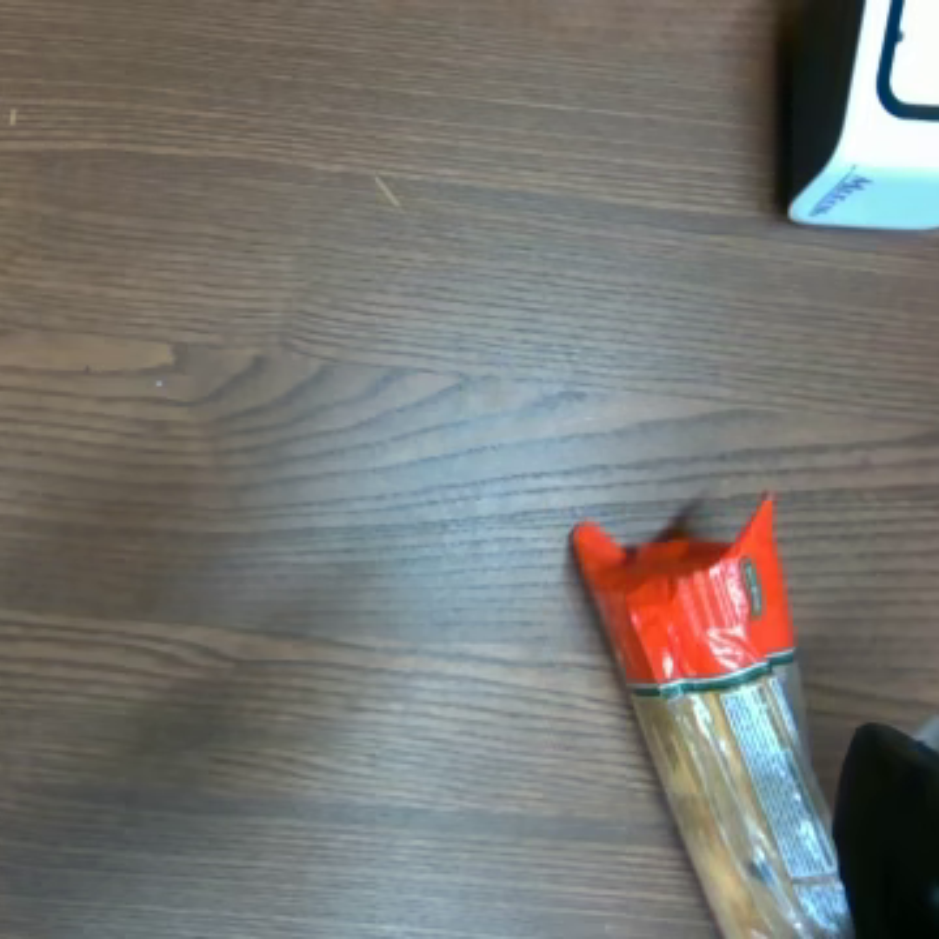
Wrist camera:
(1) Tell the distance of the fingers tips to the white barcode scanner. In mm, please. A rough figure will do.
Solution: 390 mm.
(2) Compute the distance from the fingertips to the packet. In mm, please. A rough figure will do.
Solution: 278 mm.
